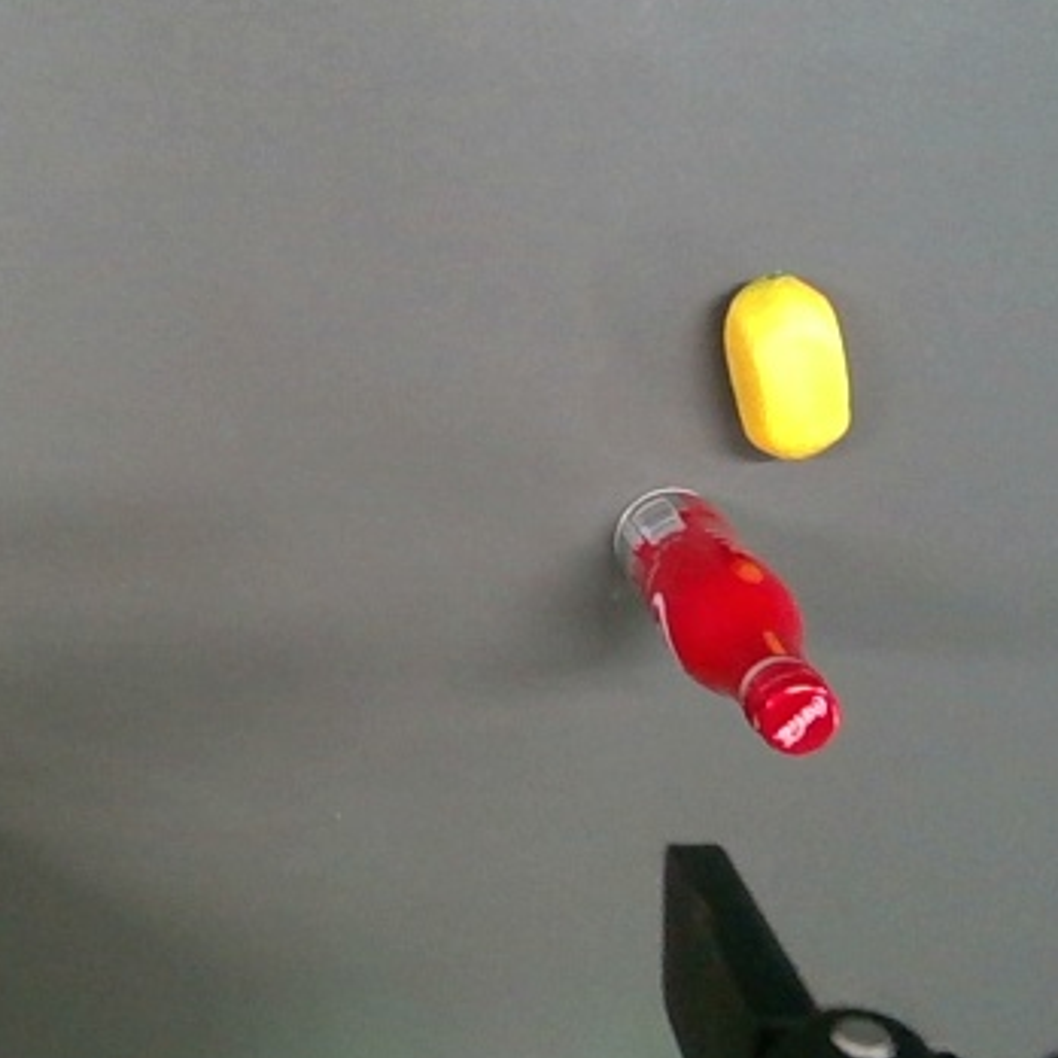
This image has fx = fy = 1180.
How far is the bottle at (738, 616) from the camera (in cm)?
45.3
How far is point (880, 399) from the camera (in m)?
0.543
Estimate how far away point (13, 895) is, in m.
0.605
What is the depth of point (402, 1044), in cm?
63.2
